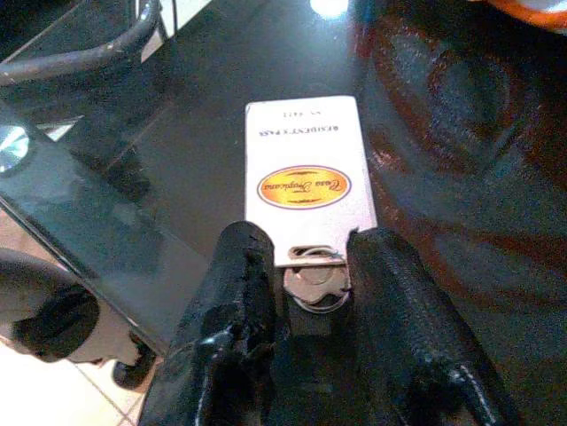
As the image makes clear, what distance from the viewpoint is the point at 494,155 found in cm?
14.7

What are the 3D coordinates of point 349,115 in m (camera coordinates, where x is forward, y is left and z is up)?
(0.145, -0.027, 0.038)

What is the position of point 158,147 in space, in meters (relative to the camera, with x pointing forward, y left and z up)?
(0.160, 0.056, 0.028)

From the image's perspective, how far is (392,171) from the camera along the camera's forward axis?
0.144 meters

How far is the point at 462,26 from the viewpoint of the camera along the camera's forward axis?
177mm

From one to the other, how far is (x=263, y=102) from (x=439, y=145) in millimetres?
77

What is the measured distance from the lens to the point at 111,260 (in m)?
0.139

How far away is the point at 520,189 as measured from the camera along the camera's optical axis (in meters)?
0.138

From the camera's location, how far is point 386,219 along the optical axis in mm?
134

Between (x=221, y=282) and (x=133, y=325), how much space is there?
0.073 m

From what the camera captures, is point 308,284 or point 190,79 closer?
point 308,284

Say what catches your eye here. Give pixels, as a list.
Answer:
- key ring [314,286]

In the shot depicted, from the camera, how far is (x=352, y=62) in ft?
0.566

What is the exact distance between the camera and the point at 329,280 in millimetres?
110

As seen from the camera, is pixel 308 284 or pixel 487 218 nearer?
pixel 308 284

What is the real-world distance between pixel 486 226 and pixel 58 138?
19.4cm

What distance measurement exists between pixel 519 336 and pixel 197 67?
176 mm
